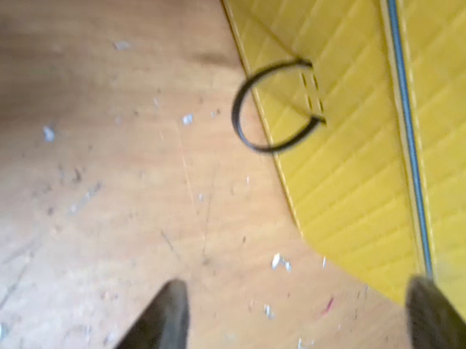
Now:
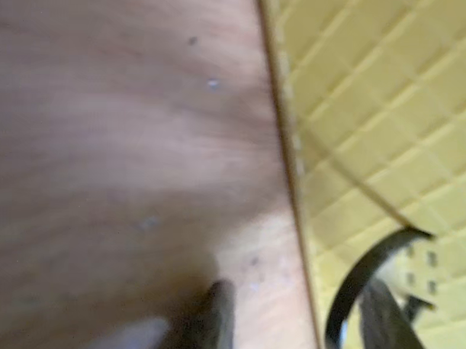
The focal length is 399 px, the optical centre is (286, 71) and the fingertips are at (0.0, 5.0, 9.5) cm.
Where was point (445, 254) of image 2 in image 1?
[319, 77]
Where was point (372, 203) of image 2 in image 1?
[278, 45]
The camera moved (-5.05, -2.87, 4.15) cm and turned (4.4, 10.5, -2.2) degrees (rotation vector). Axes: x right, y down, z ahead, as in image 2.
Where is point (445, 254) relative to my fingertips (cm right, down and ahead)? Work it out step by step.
Match in image 1: (319, 77)
Lens distortion: small
Without the rotation = (319, 77) rotated by (-4.4, -10.5, 2.2) degrees = (245, 108)
Disparity in x = 245 − 445 = -200 px
Pixels from centre = 245 − 286 = -41 px
Depth = (focal length × move right − pixels from centre × move ahead) ÷ disparity = (399 × (-5.05) − (-41) × 4.15) ÷ (-200) = (-2014.95 − (-170.15)) ÷ (-200) = -1844.8 ÷ (-200) = 9.2 cm
Right of the camera ≈ 3.7 cm
Down from the camera ≈ 4.0 cm
Offset = (right, down, depth) − fingertips = (3.7, 4.0, 9.2) − (0.0, 5.0, 9.5) = (3.7, -1.0, -0.3) cm
Would the fingertips close on that exact spot? maybe
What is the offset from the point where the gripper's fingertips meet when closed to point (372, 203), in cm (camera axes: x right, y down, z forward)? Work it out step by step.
Match in image 1: (278, 45)
Lens distortion: small
Without the rotation = (278, 45) rotated by (-4.4, -10.5, 2.2) degrees = (204, 74)
Disparity in x = 204 − 372 = -168 px
Pixels from centre = 204 − 286 = -82 px
Depth = (focal length × move right − pixels from centre × move ahead) ÷ disparity = (399 × (-5.05) − (-82) × 4.15) ÷ (-168) = (-2014.95 − (-340.3)) ÷ (-168) = -1674.65 ÷ (-168) = 10.0 cm
Right of the camera ≈ 2.1 cm
Down from the camera ≈ 3.1 cm
Offset = (right, down, depth) − fingertips = (2.1, 3.1, 10.0) − (0.0, 5.0, 9.5) = (2.1, -1.9, 0.5) cm
Would the fingertips close on that exact spot? maybe
